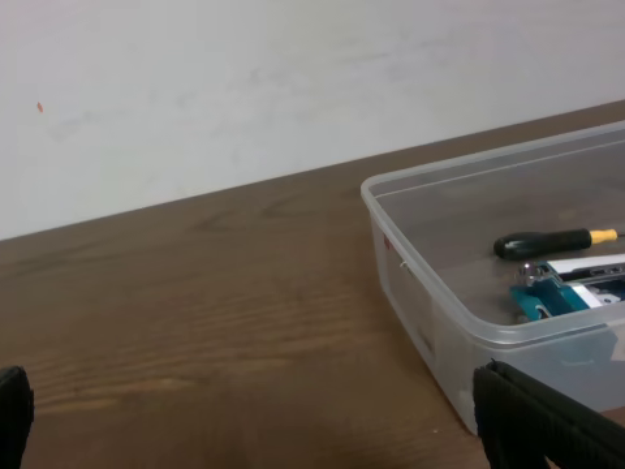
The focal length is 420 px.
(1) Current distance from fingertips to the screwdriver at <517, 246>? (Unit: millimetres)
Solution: 349 mm.
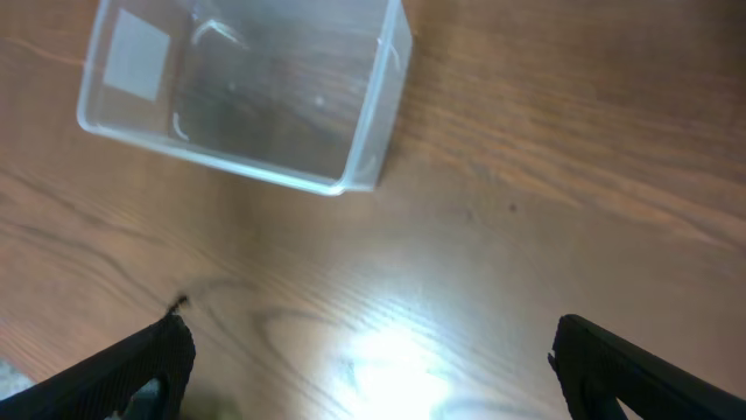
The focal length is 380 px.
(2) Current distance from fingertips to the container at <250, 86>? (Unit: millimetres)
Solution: 413 mm.
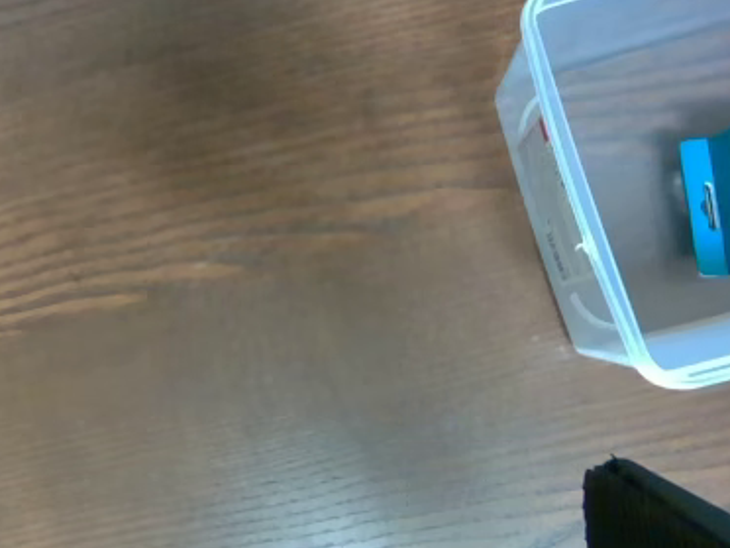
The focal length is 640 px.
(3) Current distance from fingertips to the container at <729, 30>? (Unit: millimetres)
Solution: 422 mm.
